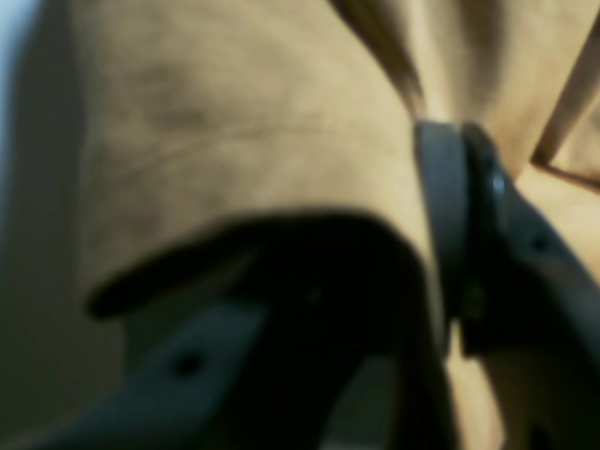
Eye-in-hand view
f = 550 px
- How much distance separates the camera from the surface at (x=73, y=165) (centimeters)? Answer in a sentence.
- Relative to the camera, the surface at (x=73, y=165) sits at a depth of 15.3cm.
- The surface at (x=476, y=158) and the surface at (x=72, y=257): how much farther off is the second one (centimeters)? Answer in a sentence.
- The distance from the camera to the surface at (x=72, y=257) minus the distance to the surface at (x=476, y=158) comes out to 5.5cm.
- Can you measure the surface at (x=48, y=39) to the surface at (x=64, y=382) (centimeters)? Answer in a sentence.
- The distance separating the surface at (x=48, y=39) and the surface at (x=64, y=382) is roughly 8.5cm.
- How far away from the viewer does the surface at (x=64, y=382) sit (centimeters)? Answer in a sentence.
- From the lens, the surface at (x=64, y=382) is about 15.5cm away.
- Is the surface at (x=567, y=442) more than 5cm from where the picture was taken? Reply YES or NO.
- YES
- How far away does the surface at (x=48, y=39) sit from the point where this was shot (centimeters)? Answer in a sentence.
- The camera sees the surface at (x=48, y=39) at a depth of 14.9cm.
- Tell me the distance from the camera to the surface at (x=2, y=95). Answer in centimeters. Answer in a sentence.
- The image puts the surface at (x=2, y=95) at a depth of 14.7cm.
